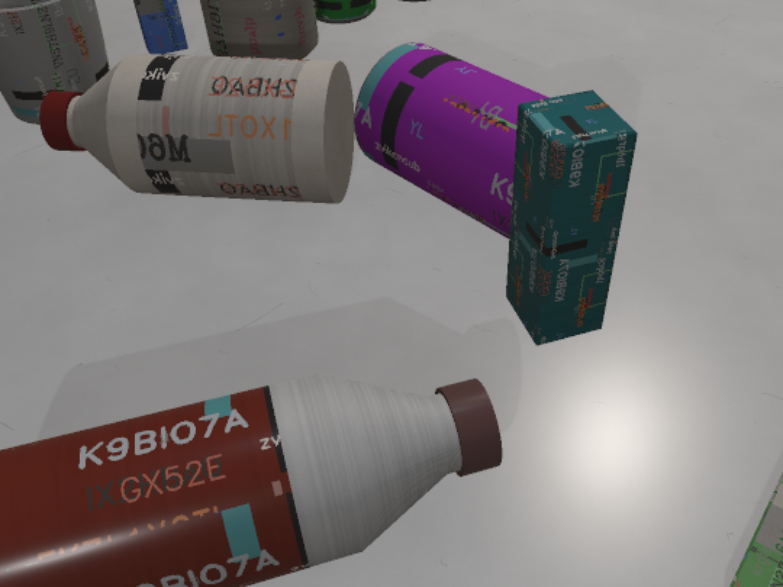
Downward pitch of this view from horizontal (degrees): 42
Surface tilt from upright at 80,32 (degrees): 4
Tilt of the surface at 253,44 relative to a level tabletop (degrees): 90
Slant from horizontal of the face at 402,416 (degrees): 28
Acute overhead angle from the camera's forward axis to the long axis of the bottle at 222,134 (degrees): 79
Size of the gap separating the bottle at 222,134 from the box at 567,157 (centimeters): 9.6
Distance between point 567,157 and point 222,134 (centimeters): 17.3
